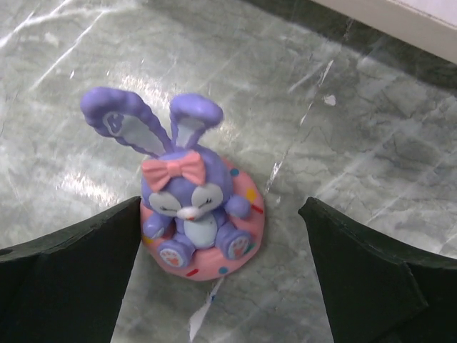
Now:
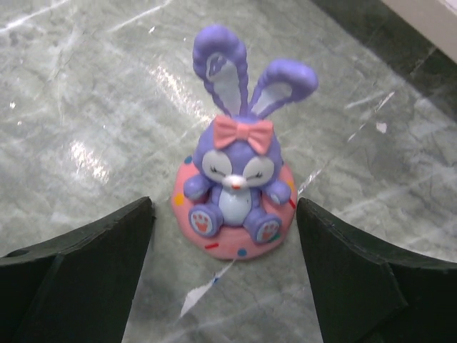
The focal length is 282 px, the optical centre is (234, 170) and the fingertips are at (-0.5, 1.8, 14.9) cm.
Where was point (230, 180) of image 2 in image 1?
[183, 213]
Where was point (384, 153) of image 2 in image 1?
[340, 126]
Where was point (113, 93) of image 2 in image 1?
[56, 150]
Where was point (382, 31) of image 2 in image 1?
[303, 0]
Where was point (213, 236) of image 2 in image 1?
[188, 265]
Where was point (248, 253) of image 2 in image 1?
[229, 268]
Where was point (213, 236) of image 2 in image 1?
[189, 265]
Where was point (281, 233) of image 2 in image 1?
[256, 241]
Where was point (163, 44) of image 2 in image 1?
[89, 85]
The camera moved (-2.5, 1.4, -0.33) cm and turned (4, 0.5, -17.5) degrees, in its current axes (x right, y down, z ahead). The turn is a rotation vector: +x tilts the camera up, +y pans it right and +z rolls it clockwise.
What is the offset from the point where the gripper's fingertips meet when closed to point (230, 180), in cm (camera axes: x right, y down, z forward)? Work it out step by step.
Same point in image 1: (183, 213)
Lens distortion: small
With the camera's turn undone = (183, 213) rotated by (-4, -0.5, 17.5) degrees = (166, 215)
Parallax in x = 166 - 230 = -64 px
Pixels from centre = 166 - 234 = -68 px
Depth = (focal length * move right - pixels from centre * move ahead) / parallax = (282 * (-2.5) - (-68) * (-0.33)) / (-64) = (-705 - 22.44) / (-64) = -727.44 / (-64) = 11.4 cm
Right of the camera = (x - centre x) * depth / focal length = (230 - 234) * 11.4 / 282 = -0.2 cm
Down from the camera = (y - centre y) * depth / focal length = (180 - 170) * 11.4 / 282 = 0.4 cm
From the fingertips = (right, down, depth) - fingertips = (-0.2, 0.4, 11.4) - (-0.5, 1.8, 14.9) = (0.3, -1.4, -3.5) cm
Between the fingers? no
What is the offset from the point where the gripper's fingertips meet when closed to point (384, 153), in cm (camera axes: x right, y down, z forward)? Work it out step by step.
Same point in image 1: (340, 126)
Lens distortion: small
With the camera's turn undone = (340, 126) rotated by (-4, -0.5, 17.5) degrees = (342, 179)
Parallax in x = 342 - 384 = -42 px
Pixels from centre = 342 - 234 = 108 px
Depth = (focal length * move right - pixels from centre * move ahead) / parallax = (282 * (-2.5) - 108 * (-0.33)) / (-42) = (-705 - (-35.64)) / (-42) = -669.36 / (-42) = 15.9 cm
Right of the camera: about 8.6 cm
Down from the camera: about -0.9 cm
From the fingertips = (right, down, depth) - fingertips = (8.6, -0.9, 15.9) - (-0.5, 1.8, 14.9) = (9.1, -2.7, 1.0) cm
Between the fingers? no
